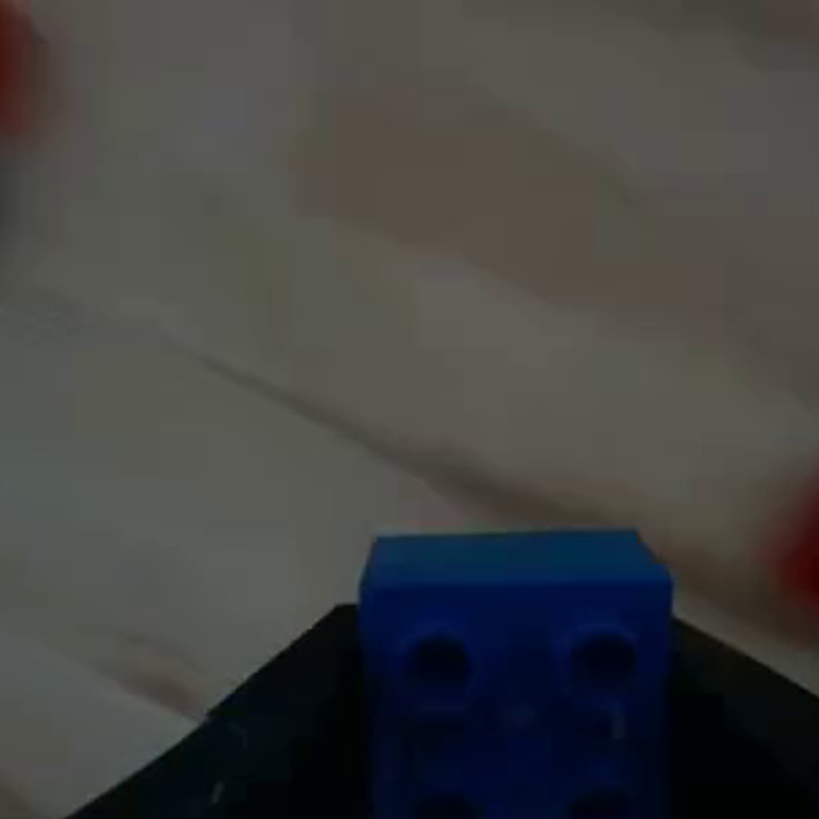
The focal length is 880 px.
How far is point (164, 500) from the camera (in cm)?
23.9
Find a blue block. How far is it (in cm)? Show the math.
Location: (513, 619)
Edge pixels: (370, 699), (662, 689)
Size in pixels = √((662 − 370)² + (699 − 689)²) = 292 px
Real size ≈ 3.0 cm
Depth = focal length × real size / size in pixels = 880 × 3.0 / 292 = 9.0 cm
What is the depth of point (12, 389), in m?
0.245
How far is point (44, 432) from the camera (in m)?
0.244
